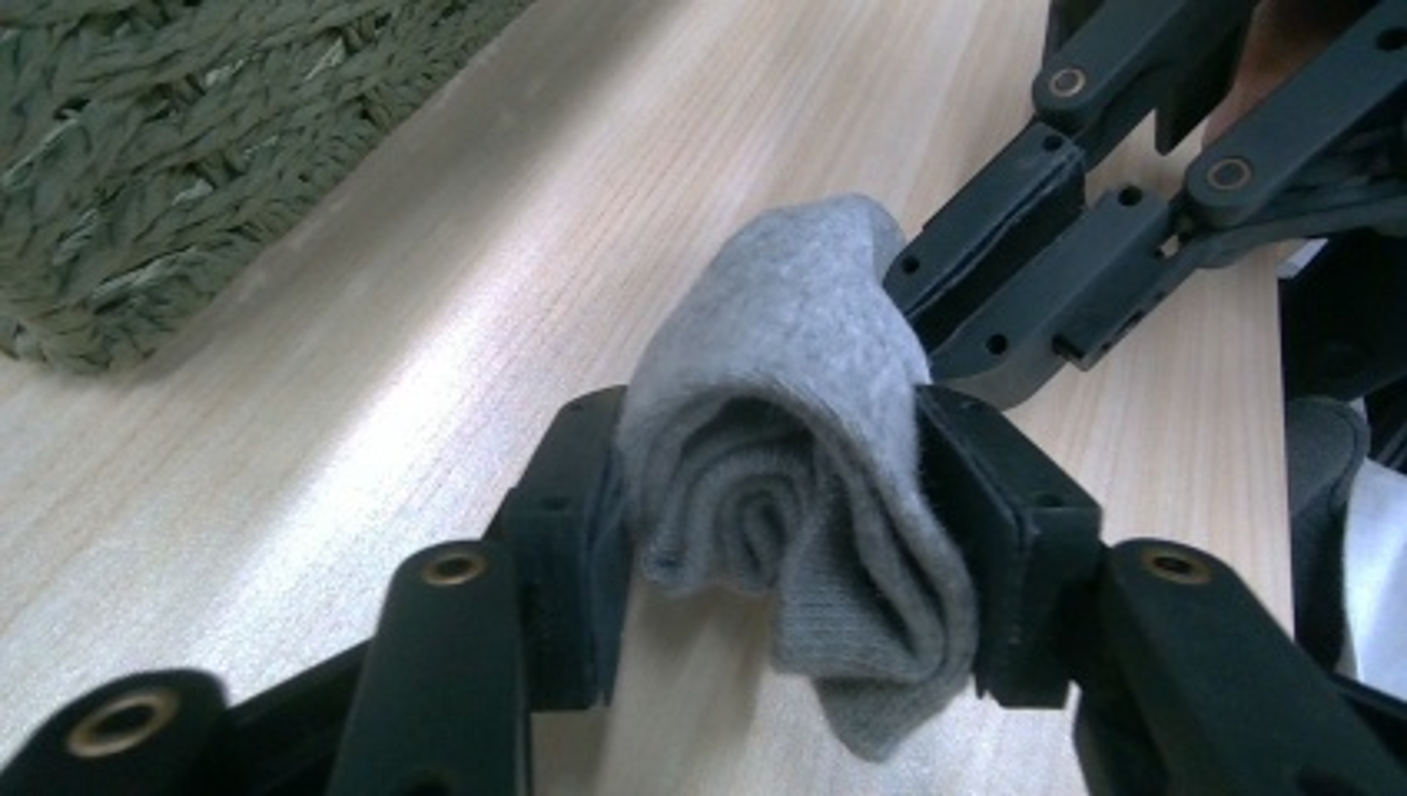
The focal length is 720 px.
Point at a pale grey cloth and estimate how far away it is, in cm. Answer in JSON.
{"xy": [768, 432], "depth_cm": 8.2}
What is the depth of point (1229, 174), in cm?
9.6
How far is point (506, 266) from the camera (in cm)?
12.6
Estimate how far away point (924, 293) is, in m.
0.113
